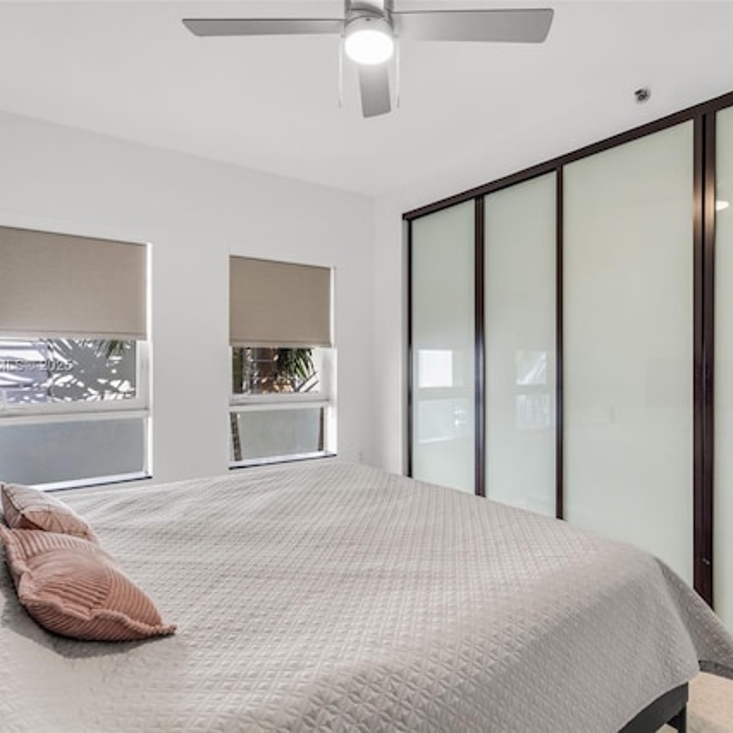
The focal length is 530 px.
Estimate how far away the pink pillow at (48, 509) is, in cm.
136.0
